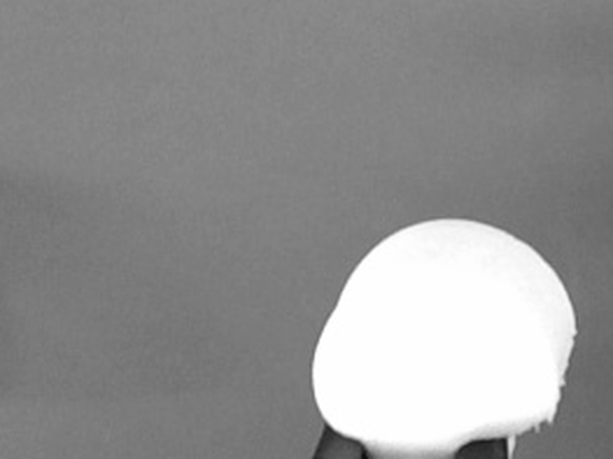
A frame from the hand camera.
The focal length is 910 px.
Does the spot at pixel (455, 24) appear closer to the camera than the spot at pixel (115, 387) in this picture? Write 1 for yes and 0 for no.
1
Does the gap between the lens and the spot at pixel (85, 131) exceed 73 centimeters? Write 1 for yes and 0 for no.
0
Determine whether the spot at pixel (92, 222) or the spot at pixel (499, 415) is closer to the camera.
spot at pixel (499, 415)
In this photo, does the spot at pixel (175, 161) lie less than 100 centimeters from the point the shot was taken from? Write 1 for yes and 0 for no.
1
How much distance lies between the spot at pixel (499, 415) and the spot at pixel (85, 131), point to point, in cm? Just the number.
43.1
